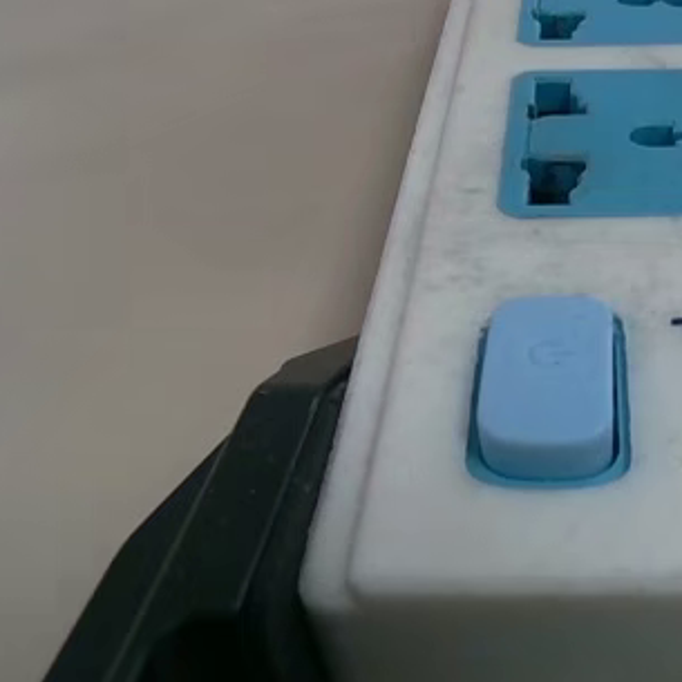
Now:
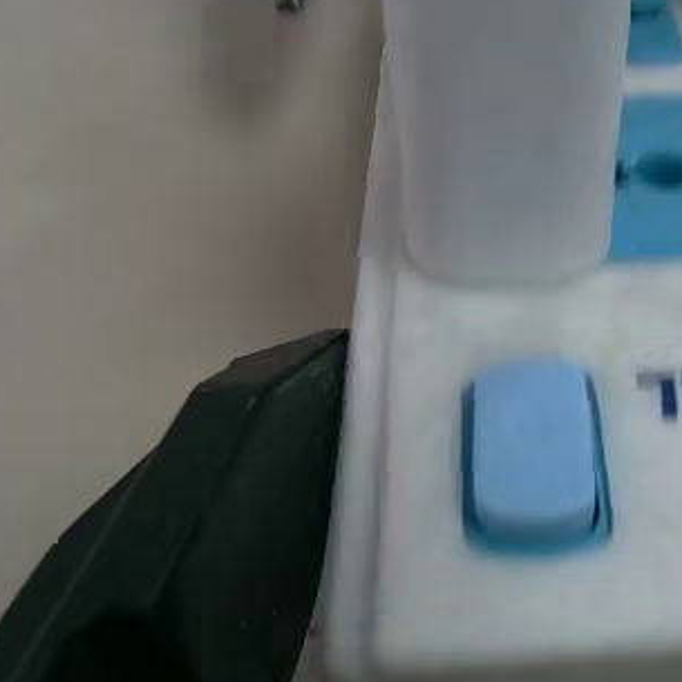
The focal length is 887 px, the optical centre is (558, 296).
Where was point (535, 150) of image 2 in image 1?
moved
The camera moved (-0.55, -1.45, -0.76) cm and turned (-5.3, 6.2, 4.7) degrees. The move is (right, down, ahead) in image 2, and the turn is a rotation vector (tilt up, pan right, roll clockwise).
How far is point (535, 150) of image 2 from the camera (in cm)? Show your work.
Same point in image 1: it moved, so can't triangulate
Estimated depth: about 9.2 cm
